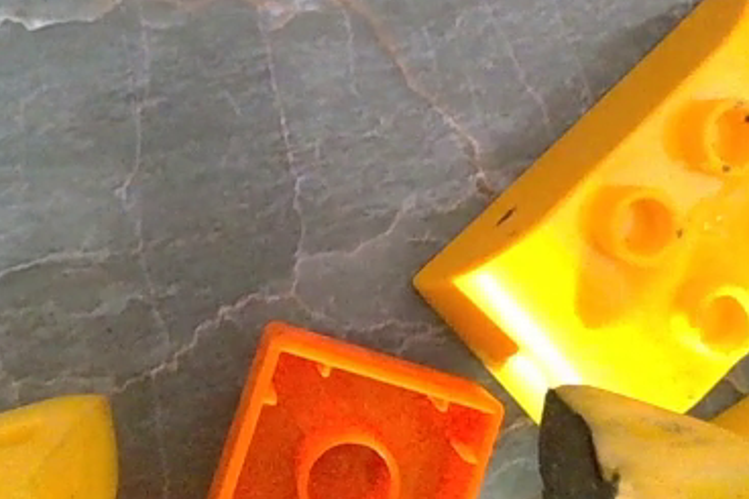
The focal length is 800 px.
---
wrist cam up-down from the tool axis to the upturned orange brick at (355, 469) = 1.2cm down
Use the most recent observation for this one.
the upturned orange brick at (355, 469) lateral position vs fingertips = 0.4cm to the right
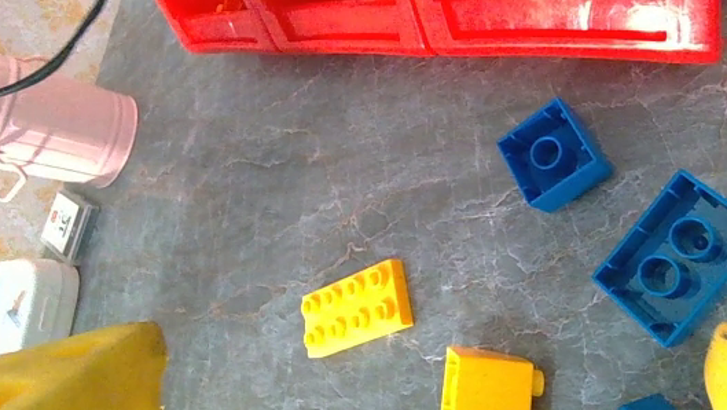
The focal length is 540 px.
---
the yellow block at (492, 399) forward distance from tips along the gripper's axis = 6.6cm
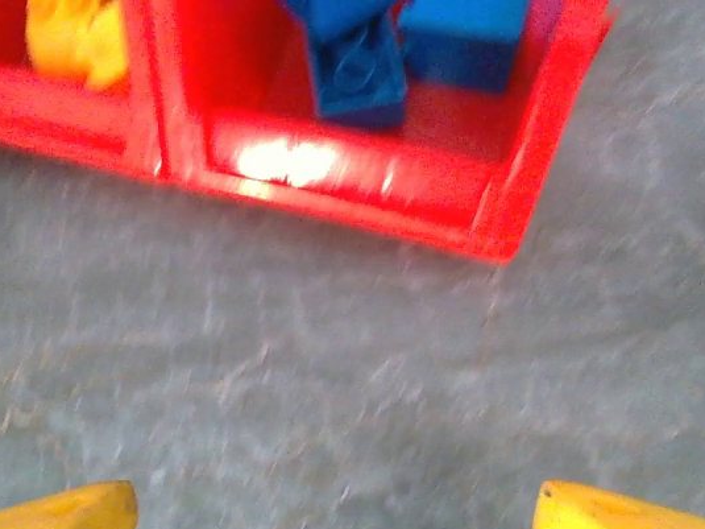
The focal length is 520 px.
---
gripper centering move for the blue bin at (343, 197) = 0.2cm to the right, 3.3cm up
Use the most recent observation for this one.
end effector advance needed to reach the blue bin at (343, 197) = 9.8cm
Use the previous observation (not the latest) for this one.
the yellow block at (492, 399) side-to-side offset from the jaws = 2.0cm to the right
